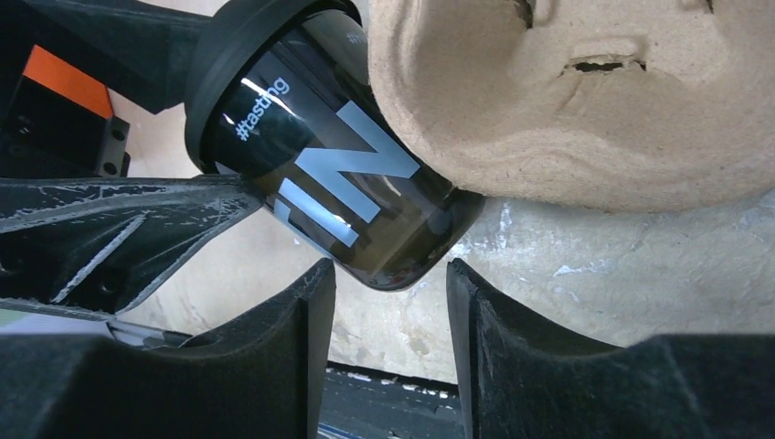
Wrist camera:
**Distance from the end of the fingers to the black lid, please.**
Looks like 9.3 cm.

